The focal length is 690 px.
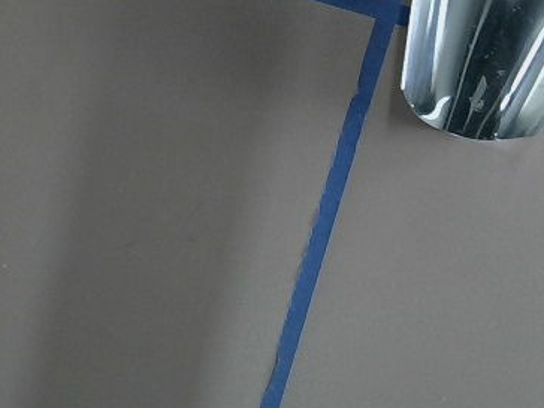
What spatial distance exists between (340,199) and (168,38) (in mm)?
119

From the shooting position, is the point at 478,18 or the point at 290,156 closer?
the point at 478,18

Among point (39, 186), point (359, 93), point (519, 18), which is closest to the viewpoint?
point (519, 18)

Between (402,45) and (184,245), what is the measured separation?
15.1 cm

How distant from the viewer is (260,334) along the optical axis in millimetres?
364

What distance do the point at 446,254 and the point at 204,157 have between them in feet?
0.43

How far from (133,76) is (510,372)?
9.62 inches

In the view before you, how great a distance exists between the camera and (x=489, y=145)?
0.34 metres

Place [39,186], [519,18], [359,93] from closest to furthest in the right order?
1. [519,18]
2. [359,93]
3. [39,186]

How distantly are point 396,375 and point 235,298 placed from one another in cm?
9.2

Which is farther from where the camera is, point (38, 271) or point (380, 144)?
point (38, 271)

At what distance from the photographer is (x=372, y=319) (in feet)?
1.17

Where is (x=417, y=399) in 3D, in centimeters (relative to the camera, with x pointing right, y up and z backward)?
(7.5, -10.1, -36.0)

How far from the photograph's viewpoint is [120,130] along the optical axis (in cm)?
35.7

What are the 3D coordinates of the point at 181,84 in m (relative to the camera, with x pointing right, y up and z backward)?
(-0.046, 0.061, -0.350)

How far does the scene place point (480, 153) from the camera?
34.1 centimetres

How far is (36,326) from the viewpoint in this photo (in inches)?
14.76

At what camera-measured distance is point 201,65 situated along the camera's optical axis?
34.8 cm

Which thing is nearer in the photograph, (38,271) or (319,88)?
(319,88)

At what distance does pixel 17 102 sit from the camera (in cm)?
36.0

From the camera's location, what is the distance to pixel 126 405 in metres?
0.38

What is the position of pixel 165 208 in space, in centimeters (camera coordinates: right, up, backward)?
(-5.4, -0.2, -36.0)

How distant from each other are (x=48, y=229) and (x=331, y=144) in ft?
0.50
